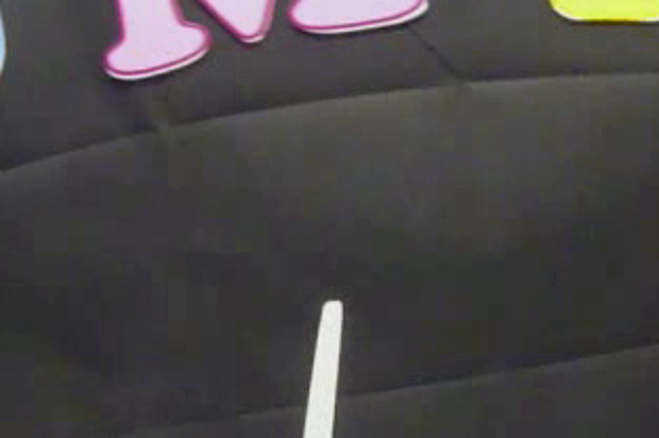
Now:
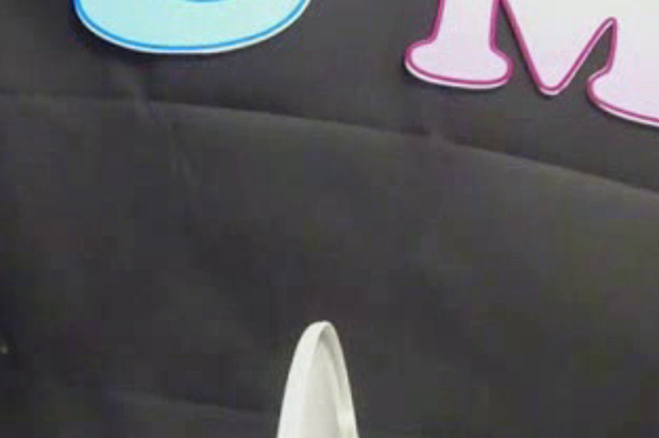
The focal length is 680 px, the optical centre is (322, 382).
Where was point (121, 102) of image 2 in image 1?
out of view
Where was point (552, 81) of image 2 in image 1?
[252, 28]
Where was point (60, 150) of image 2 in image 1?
out of view
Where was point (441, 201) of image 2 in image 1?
[193, 184]
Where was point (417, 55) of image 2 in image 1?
[116, 59]
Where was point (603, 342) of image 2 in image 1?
[419, 259]
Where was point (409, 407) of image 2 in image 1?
[262, 383]
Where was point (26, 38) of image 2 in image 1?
out of view
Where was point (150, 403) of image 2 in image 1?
out of view
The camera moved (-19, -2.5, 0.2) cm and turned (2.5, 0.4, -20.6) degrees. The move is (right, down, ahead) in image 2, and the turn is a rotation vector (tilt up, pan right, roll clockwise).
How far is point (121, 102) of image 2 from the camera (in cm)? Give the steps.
Match in image 1: out of view, so can't triangulate
Depth by eye ≈ 70.7 cm
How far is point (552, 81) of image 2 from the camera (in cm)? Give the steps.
Match in image 1: (252, 28)
Lens distortion: too large to triangulate
Depth by eye ≈ 66.9 cm
